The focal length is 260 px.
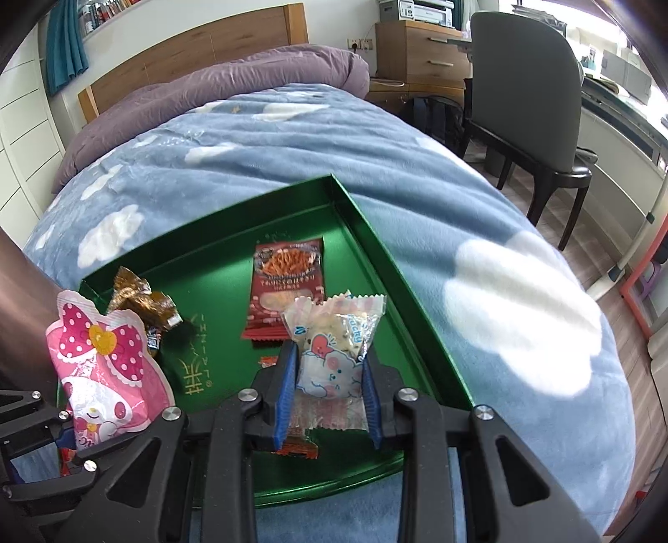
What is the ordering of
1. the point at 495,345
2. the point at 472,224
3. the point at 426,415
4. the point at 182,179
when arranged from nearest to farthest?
the point at 426,415
the point at 495,345
the point at 472,224
the point at 182,179

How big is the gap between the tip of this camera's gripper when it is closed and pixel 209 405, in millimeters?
86

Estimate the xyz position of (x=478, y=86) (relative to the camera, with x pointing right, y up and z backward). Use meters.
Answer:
(0.496, 0.629, -0.545)

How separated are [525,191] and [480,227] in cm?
137.3

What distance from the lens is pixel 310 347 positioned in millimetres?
110

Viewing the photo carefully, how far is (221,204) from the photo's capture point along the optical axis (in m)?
0.254

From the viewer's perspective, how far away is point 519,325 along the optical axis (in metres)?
0.138

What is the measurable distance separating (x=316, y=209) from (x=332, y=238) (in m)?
0.042

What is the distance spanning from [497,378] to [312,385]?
110 mm

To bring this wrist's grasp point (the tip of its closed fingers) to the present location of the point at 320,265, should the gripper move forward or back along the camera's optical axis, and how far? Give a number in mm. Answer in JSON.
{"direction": "forward", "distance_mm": 55}

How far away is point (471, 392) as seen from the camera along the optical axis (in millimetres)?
119

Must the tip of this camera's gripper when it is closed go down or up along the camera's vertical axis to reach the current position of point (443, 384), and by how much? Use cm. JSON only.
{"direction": "down", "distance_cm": 1.9}

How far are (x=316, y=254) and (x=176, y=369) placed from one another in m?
0.135

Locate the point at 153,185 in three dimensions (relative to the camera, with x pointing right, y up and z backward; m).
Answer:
(-0.277, 0.151, -0.324)

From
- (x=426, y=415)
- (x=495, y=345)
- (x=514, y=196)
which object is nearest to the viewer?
(x=426, y=415)

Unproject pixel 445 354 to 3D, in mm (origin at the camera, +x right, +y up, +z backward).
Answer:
(58, -37, -112)

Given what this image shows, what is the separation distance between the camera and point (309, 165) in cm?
27.6

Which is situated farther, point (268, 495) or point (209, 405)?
point (209, 405)

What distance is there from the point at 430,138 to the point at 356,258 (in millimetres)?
318

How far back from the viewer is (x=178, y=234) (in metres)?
0.206

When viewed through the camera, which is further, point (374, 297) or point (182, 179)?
point (182, 179)

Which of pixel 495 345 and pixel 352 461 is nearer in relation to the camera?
pixel 352 461

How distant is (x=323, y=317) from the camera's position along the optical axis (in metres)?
0.115

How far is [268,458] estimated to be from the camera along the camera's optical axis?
115 millimetres

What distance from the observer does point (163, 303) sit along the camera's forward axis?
159 mm

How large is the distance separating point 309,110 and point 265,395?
54.3 cm

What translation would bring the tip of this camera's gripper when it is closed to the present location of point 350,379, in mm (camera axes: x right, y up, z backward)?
(9, -6, 25)
